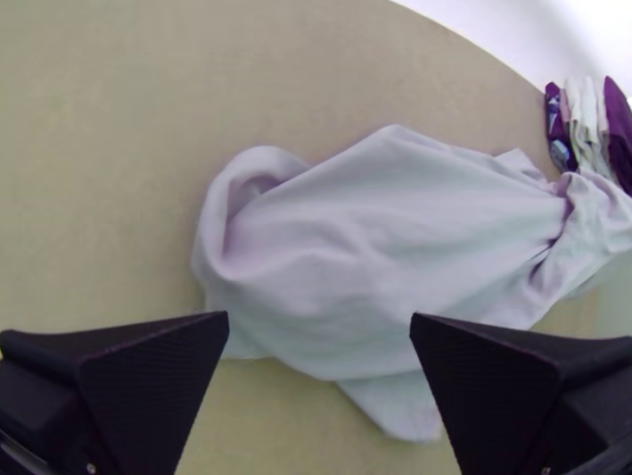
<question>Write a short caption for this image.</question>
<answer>A robot gripper over a rumpled pale cloth, with folded fabrics nearby.</answer>
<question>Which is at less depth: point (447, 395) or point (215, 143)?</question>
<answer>Point (447, 395)</answer>
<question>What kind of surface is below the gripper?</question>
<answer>It is a plain beige surface with a curved edge.</answer>
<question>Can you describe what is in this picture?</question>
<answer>A crumpled pale lavender cloth lies on a beige surface between two dark gripper fingers, with some folded white and purple fabrics at the upper right.</answer>
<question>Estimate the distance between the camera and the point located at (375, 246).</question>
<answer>About 7.2 inches</answer>
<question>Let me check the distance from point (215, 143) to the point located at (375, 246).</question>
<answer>About 5.2 inches</answer>
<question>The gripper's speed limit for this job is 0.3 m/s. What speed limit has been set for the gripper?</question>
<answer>The speed limit is 0.3 m/s.</answer>
